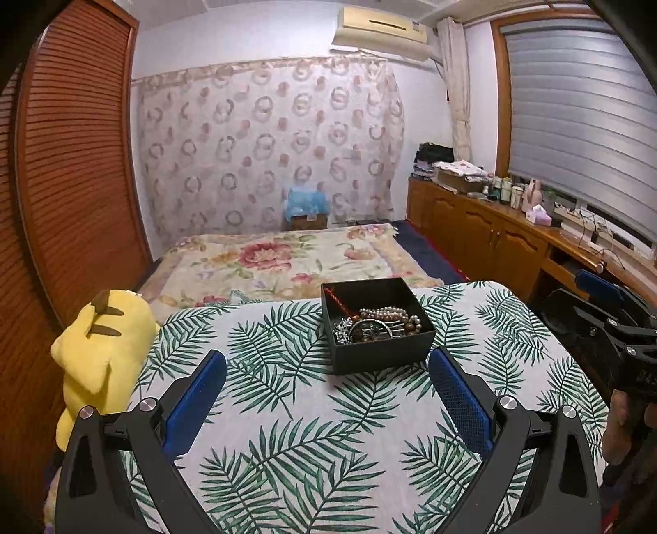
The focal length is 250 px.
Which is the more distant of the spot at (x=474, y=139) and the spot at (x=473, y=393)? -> spot at (x=474, y=139)
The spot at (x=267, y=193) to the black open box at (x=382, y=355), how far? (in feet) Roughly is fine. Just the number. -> 7
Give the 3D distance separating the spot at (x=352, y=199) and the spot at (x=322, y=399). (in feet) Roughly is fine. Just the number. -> 7
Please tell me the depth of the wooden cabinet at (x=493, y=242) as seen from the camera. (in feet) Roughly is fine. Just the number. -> 4
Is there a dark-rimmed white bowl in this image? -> No.
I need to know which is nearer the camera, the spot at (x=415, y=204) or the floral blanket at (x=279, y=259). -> floral blanket at (x=279, y=259)
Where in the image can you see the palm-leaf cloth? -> (x=288, y=431)
